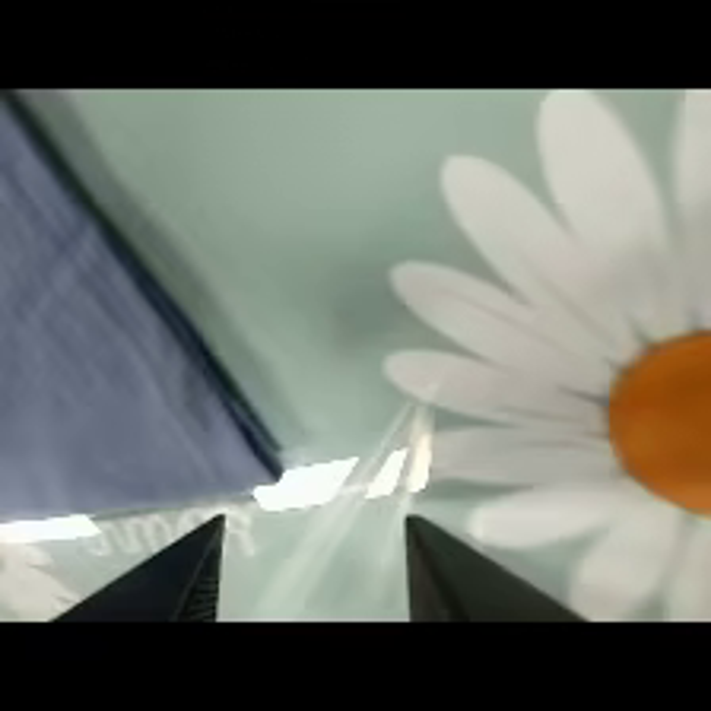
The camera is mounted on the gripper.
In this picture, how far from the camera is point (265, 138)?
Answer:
Approximately 138 mm.
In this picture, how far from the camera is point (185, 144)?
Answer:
Approximately 148 mm.
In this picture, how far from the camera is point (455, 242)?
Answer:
Approximately 131 mm.
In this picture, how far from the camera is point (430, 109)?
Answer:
Approximately 119 mm.
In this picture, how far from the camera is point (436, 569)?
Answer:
Approximately 165 mm.
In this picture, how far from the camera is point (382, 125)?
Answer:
Approximately 125 mm.
